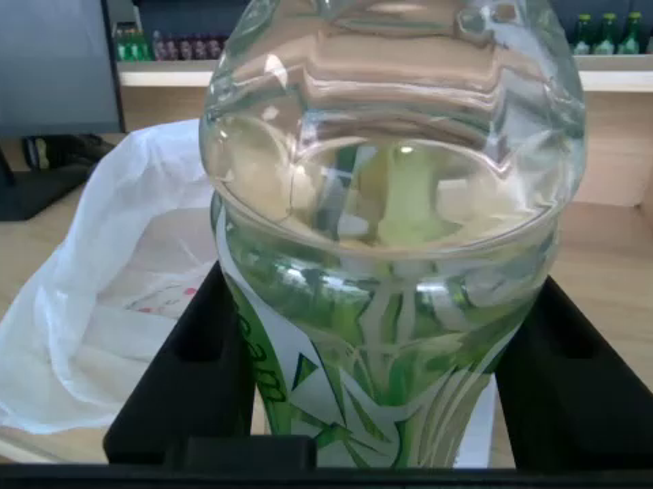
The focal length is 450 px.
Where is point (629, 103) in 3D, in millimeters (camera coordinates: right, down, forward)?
(335, -156, 480)

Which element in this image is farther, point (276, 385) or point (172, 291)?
point (172, 291)

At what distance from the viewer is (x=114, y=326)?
0.388 meters

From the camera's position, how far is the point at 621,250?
45.3cm

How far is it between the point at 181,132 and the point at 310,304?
1.488ft

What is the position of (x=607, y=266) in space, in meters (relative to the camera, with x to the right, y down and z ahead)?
(0.276, 0.022, 0.428)

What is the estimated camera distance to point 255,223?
0.075m

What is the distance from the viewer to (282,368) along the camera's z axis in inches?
3.34

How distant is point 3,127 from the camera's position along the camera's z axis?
0.649 meters

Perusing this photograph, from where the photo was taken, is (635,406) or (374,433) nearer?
(635,406)

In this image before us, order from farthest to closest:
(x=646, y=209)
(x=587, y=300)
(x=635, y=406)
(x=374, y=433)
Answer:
(x=646, y=209) → (x=587, y=300) → (x=374, y=433) → (x=635, y=406)

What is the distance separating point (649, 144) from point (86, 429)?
60.9 cm

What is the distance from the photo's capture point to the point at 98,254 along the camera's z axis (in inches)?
16.75

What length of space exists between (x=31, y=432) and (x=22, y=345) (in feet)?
0.235

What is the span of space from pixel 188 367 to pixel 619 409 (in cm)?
7.0

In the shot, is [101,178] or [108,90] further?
[108,90]

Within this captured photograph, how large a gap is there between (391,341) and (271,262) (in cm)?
2.4

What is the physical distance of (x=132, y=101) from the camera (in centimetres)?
72.6

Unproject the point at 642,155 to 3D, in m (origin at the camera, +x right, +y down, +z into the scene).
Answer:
(0.366, -0.103, 0.502)

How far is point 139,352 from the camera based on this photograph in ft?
1.174

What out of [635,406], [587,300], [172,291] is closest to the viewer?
[635,406]

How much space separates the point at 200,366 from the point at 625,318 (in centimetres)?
39.4

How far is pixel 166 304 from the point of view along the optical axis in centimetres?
42.4
